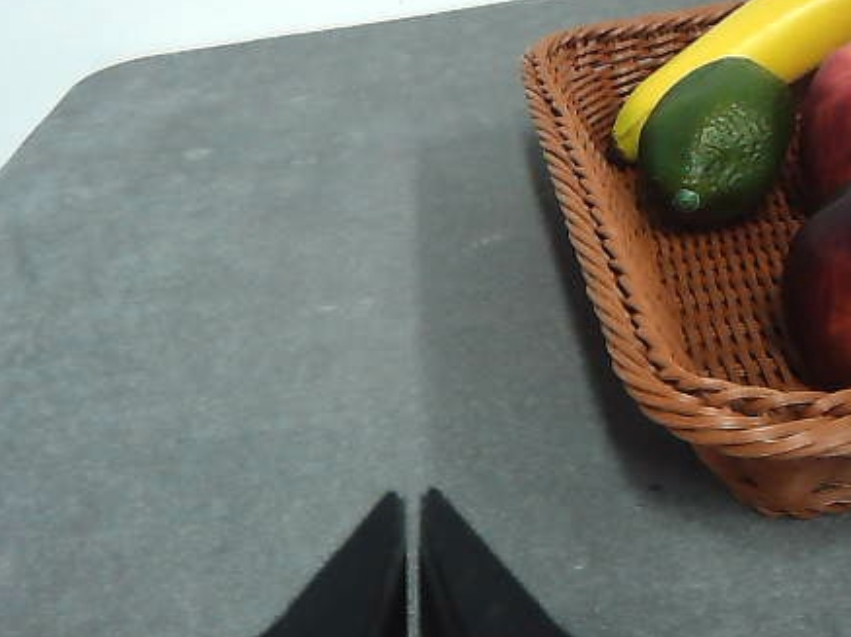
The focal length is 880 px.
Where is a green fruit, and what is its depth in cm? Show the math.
Pixel: (717, 137)
Opposite edges: (668, 213), (764, 69)
Span in pixels = sqrt((764 - 668)^2 + (213 - 69)^2) = 173 px
Real span: about 7.1 cm
Distance from the camera = focal length * real span / span in pixels = 880 * 7.1 / 173 = 36.1 cm
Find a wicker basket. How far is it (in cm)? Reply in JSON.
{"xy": [686, 308], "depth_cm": 32.5}
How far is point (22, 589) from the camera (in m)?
0.274
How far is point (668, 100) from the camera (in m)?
0.357
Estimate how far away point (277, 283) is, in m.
0.400
